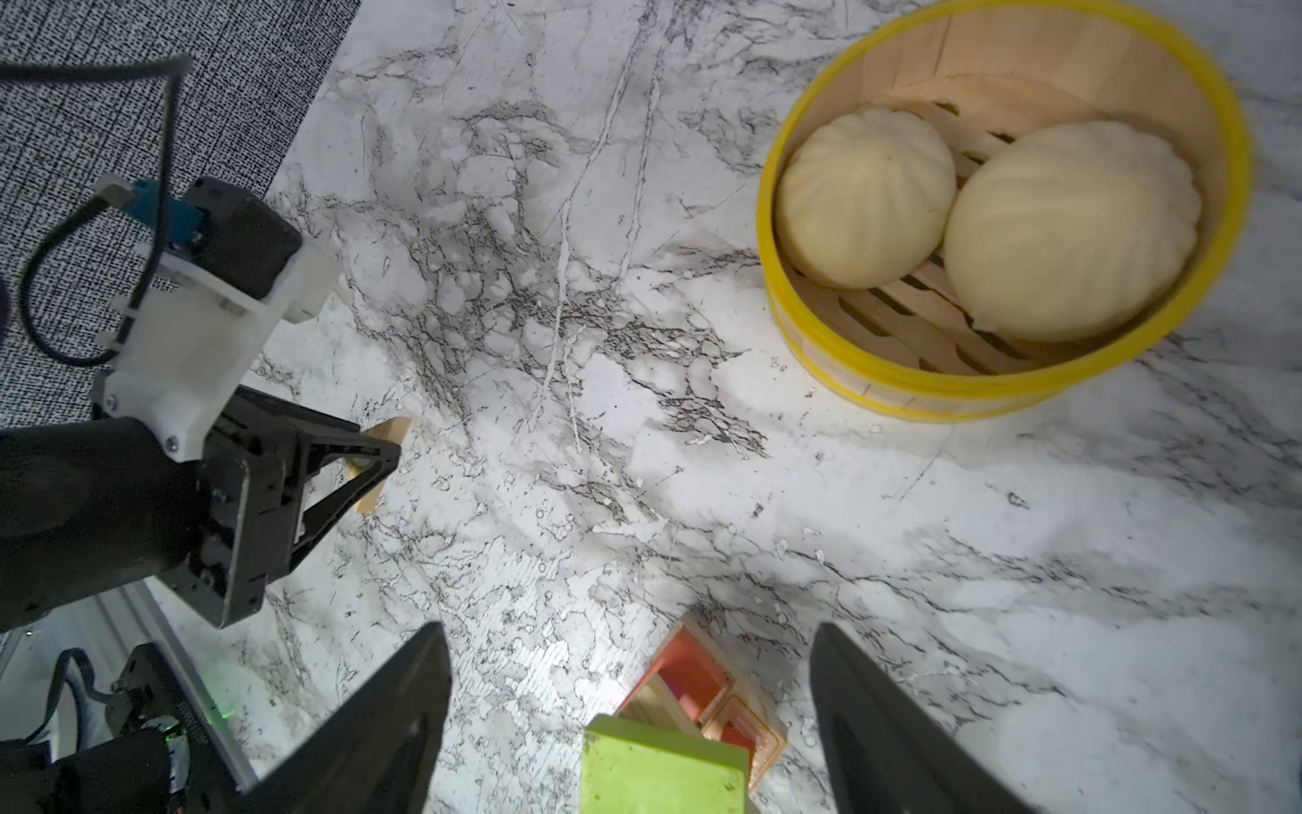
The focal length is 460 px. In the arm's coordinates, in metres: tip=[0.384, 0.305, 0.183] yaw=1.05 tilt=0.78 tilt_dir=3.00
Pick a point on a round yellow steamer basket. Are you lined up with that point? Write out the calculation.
Round yellow steamer basket: pixel (1001, 69)
Spot straight below the gripper: (734, 562)
Error right in the image ≈ 0.142 m
Error up in the image ≈ 0.212 m
Image right, in the arm's axes = (cos(yaw), sin(yaw)) = (cos(1.05), sin(1.05)) = (0.498, 0.867)
Image up, in the arm's axes = (-sin(yaw), cos(yaw)) = (-0.867, 0.498)
Move = error right × image right + error up × image up = 0.142 × (0.498, 0.867) + 0.212 × (-0.867, 0.498) = (-0.113, 0.229) m
Target = tip + move = (0.384, 0.305) + (-0.113, 0.229) = (0.271, 0.534) m
Length of the move = √((-0.113)² + 0.229²) = 0.255 m
Lined up (within 0.02 m)? 0.255 ≥ 0.02, so no
